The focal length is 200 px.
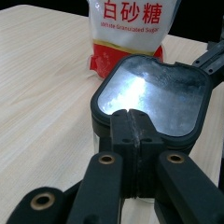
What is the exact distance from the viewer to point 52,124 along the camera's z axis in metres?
0.244

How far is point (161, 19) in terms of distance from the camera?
0.240 m

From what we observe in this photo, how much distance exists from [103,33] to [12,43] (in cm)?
23.9

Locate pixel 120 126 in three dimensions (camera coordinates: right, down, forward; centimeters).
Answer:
(0.4, 0.7, 9.3)

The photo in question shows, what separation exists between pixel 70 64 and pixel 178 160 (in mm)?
313

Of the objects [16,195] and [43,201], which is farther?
[16,195]

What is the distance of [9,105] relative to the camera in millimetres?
267

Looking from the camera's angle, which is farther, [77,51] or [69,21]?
[69,21]

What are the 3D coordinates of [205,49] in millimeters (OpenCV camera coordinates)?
(198, -133, 425)

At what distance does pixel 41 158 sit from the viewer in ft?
0.682

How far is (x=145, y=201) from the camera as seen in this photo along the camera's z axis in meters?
0.179

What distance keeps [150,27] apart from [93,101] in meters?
0.154

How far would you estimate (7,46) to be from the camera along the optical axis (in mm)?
393

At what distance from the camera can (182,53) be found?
0.403 meters

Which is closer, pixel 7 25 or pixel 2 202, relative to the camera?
pixel 2 202

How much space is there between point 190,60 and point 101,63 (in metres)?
0.190

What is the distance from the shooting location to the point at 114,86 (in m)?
0.150
